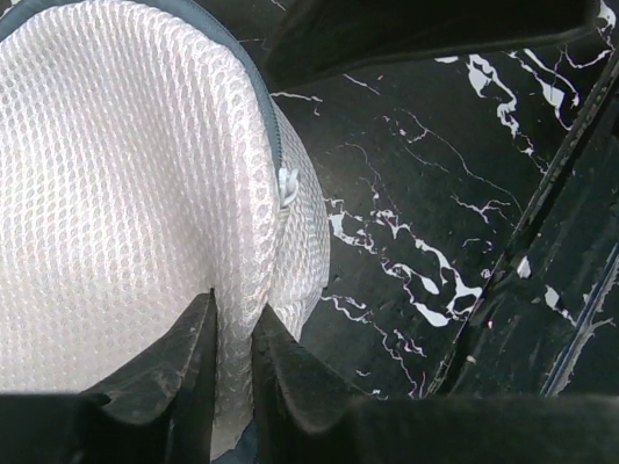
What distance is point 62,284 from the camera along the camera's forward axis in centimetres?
15.4

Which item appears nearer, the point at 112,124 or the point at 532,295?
the point at 112,124

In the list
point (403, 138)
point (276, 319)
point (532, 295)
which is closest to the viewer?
point (276, 319)

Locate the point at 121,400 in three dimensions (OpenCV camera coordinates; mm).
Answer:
(-28, 25, 70)

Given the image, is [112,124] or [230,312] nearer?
[230,312]

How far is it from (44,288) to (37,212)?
2.5 cm

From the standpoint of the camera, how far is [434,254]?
32.5 cm

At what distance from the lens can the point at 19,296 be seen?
15.7 cm

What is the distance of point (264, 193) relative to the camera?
0.394 ft

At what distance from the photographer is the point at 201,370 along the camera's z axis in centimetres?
9.6

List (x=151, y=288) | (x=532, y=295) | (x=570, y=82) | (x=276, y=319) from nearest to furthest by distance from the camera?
(x=276, y=319), (x=151, y=288), (x=532, y=295), (x=570, y=82)

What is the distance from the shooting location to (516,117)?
0.36m

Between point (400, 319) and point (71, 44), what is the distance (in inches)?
9.29

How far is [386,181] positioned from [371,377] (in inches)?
4.63

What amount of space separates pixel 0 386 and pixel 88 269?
5.6cm

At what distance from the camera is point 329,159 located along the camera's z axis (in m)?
0.30

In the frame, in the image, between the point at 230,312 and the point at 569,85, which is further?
the point at 569,85

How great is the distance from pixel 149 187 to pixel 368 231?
183 millimetres

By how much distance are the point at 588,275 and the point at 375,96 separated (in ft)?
0.65

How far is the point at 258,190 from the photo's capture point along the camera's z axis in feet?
0.39

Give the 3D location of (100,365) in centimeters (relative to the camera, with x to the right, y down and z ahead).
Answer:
(-6.6, 4.3, 15.1)

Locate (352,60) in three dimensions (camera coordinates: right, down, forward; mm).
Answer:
(11, -47, 141)

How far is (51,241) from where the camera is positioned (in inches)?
6.09
